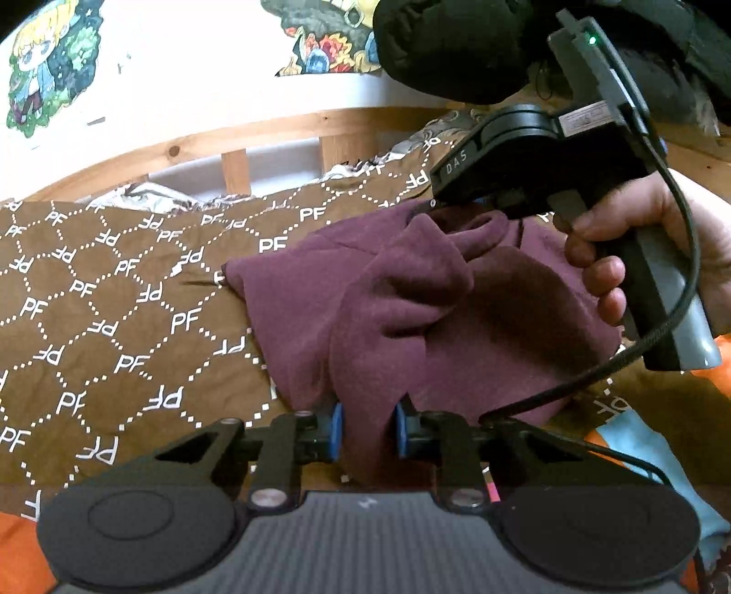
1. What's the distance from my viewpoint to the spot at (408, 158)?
477 mm
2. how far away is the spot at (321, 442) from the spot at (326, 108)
705 mm
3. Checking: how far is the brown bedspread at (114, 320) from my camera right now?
296 mm
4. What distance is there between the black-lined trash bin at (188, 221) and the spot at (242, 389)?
Not in the image
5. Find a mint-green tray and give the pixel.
Not in the image
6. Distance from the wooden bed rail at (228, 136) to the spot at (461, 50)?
416 mm
